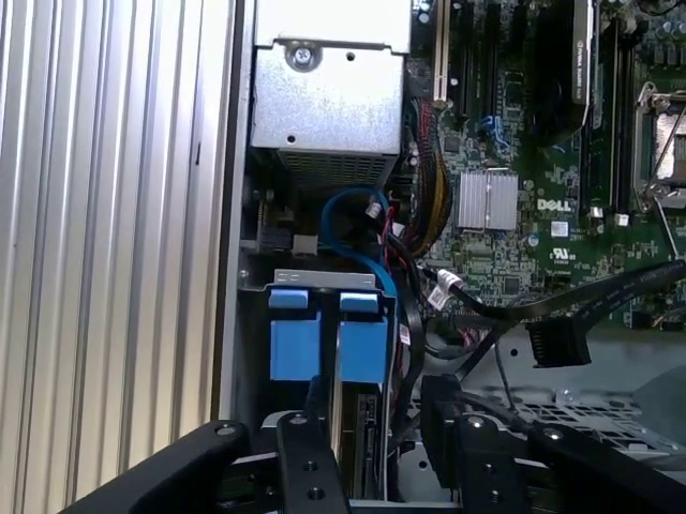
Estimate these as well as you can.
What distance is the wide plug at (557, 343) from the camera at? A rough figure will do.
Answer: 5 in
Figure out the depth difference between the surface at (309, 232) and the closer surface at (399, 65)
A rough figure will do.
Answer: 3 in
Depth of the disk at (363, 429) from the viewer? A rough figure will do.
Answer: 7 in
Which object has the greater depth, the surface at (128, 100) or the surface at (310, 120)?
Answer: the surface at (128, 100)
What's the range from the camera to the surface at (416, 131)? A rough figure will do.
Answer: 10 in
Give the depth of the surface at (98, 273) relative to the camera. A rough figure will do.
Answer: 13 in
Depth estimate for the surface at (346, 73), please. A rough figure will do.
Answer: 7 in
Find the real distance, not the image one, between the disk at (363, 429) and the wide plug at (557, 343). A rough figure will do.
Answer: 4 in
